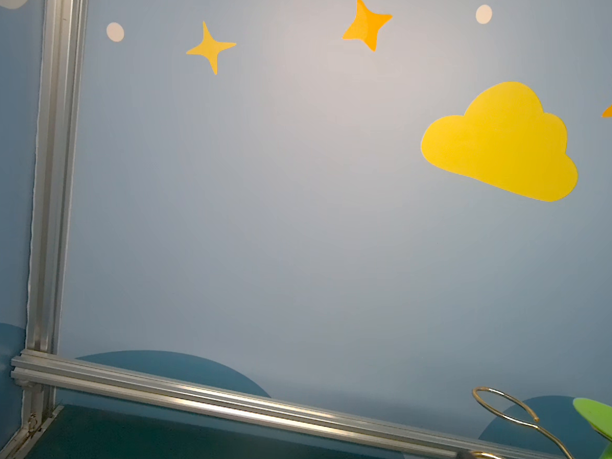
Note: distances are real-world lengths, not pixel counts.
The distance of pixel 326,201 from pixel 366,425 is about 348 mm.
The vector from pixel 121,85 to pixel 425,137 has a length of 409 mm.
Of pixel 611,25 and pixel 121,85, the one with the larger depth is pixel 611,25.
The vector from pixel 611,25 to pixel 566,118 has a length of 111 mm.
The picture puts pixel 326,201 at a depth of 518 mm.
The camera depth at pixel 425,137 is 520 mm.
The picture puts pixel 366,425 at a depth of 559 mm.
